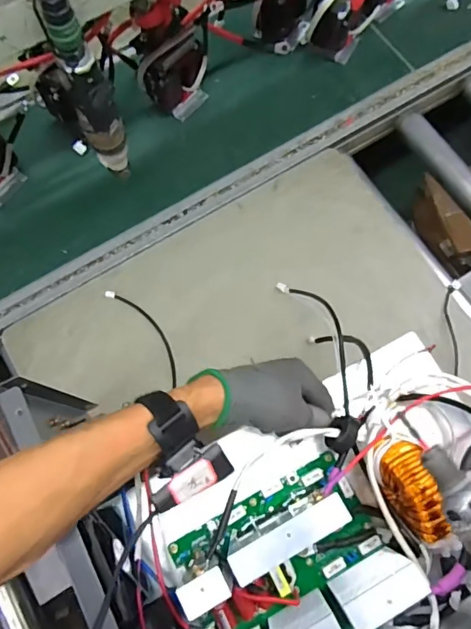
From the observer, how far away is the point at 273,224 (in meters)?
0.719

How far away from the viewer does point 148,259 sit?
714 mm

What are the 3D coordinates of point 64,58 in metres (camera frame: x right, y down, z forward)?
(-0.147, -0.220, 0.406)

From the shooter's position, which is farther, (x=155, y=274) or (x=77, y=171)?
(x=77, y=171)

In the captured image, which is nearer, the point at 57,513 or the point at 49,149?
the point at 57,513

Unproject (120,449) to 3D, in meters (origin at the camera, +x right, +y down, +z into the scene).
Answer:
(-0.084, 0.099, 0.342)

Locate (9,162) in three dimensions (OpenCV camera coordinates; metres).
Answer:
(-0.344, -0.231, 0.720)

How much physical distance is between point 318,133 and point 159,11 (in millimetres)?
299

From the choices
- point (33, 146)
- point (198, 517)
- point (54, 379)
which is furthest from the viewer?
point (33, 146)

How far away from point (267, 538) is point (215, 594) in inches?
2.36

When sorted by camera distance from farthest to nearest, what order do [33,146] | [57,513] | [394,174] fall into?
[394,174]
[33,146]
[57,513]

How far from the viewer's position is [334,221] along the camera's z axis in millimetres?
718

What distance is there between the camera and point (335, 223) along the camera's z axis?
0.717 metres

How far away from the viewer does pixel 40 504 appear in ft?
0.993

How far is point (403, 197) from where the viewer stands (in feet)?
4.644

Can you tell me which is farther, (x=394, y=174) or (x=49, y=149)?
(x=394, y=174)

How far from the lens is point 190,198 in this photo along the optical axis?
0.758 m

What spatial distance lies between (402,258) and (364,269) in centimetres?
6.1

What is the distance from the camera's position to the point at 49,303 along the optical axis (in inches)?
27.60

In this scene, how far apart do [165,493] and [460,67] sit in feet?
2.790

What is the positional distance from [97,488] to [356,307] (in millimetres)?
474

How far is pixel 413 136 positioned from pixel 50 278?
64.2 cm

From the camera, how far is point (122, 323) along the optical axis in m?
0.687
